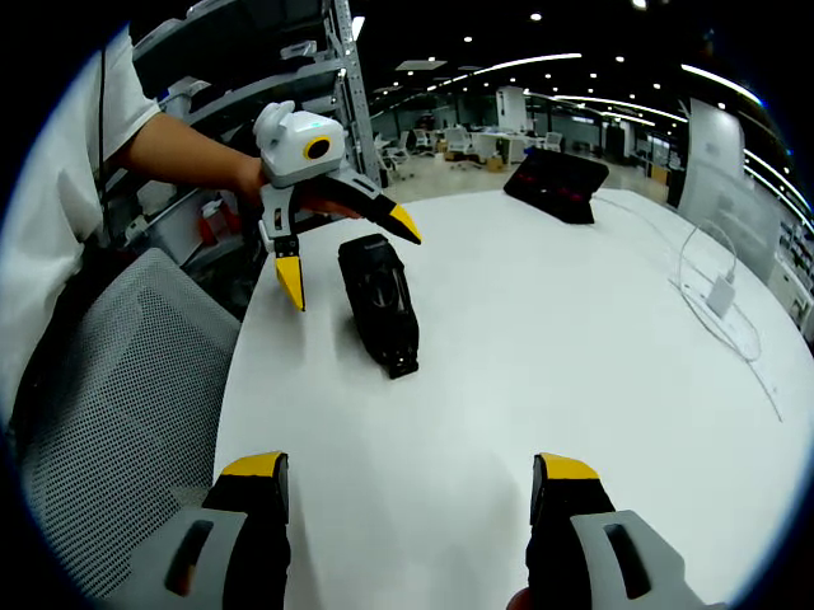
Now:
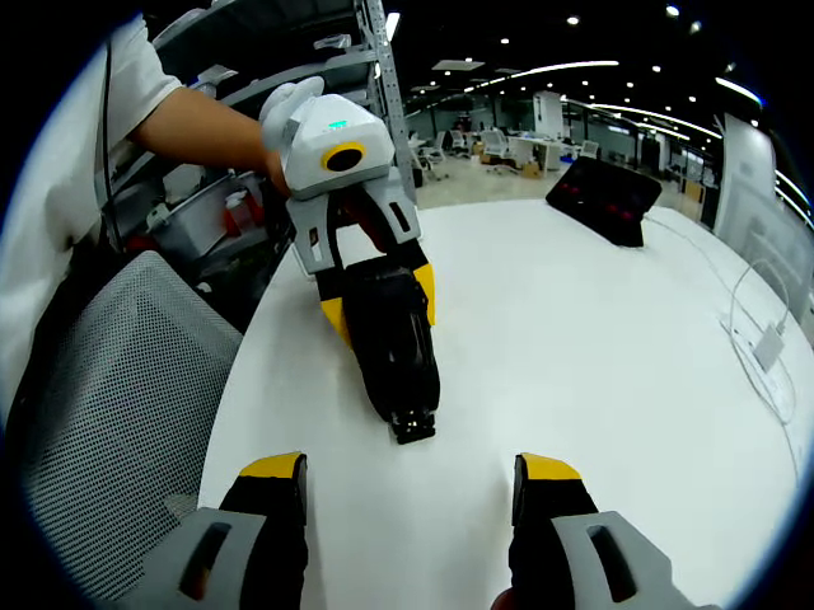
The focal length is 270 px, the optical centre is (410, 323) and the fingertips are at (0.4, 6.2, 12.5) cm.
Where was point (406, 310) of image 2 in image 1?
[389, 268]
